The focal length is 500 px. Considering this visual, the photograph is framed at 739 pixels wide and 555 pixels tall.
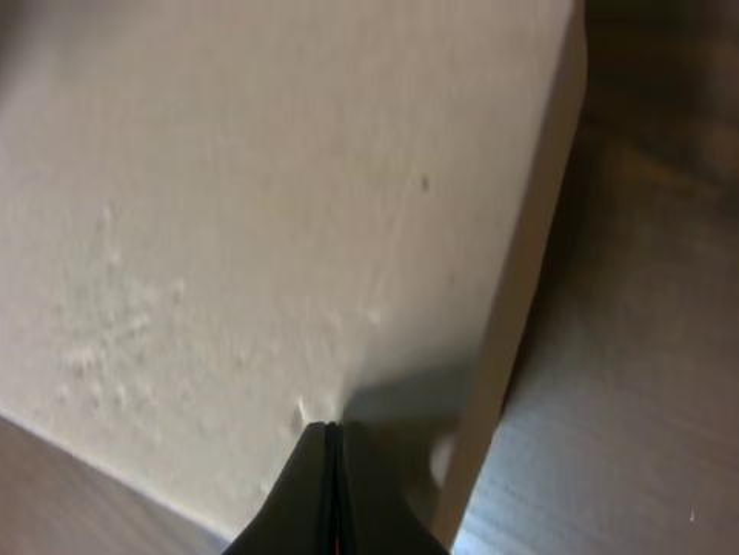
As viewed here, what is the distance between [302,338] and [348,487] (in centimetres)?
4.7

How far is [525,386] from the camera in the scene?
0.678 ft

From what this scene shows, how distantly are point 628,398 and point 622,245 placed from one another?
2.27 inches

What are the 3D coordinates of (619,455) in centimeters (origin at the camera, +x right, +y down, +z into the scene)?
(9.5, 6.8, 19.5)

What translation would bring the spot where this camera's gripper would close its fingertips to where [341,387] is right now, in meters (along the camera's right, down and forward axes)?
(0.000, -0.012, 0.009)

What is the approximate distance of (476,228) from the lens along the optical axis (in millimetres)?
100

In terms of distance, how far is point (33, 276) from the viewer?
0.430 feet

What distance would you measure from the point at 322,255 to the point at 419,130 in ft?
0.108

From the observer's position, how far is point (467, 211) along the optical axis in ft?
0.331

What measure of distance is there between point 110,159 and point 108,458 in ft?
0.250

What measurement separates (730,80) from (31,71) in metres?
0.226

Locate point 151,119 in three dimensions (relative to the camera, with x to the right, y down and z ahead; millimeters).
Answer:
(-55, -40, 122)

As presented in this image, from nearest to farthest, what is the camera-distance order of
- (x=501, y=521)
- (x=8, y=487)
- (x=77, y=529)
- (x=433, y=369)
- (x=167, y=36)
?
(x=433, y=369) → (x=167, y=36) → (x=501, y=521) → (x=77, y=529) → (x=8, y=487)

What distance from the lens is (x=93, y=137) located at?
0.127 metres

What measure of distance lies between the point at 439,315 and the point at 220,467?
6.0cm

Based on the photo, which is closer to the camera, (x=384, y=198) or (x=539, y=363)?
(x=384, y=198)

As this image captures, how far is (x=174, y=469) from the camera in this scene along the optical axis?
11.4 centimetres

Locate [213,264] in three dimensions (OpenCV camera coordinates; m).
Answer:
(-0.037, -0.003, 0.116)

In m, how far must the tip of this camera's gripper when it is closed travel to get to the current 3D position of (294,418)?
0.016

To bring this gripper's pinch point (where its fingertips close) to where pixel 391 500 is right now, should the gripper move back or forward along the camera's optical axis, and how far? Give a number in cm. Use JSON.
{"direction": "back", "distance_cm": 3.3}

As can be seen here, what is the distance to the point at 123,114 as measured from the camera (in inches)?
4.89

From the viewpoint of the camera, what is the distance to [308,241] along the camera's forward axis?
0.109 metres

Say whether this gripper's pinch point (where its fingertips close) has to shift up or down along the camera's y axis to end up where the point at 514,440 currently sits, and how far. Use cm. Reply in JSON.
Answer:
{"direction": "down", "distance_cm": 3.2}

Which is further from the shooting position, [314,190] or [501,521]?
[501,521]

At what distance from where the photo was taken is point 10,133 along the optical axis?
0.440 feet

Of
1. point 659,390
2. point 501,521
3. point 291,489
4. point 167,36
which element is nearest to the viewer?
point 291,489

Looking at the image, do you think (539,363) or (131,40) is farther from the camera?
(539,363)
